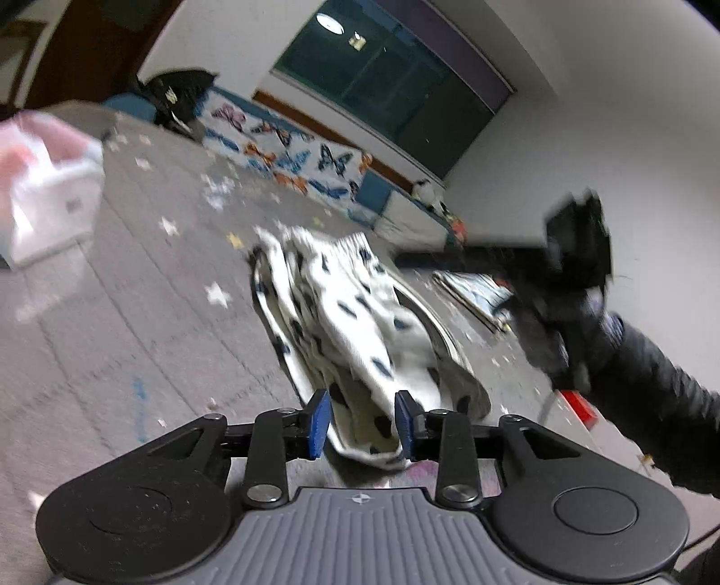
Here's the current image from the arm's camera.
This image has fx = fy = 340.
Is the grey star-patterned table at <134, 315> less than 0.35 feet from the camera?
Nope
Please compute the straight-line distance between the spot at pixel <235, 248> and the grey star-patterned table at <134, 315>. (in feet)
About 0.5 feet apart.
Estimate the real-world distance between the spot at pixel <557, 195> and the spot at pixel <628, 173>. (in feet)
Around 2.1 feet, point to point.
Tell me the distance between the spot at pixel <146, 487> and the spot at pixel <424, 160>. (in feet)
Close to 11.1 feet.
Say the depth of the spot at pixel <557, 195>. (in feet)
It's roughly 7.0 feet from the lens.
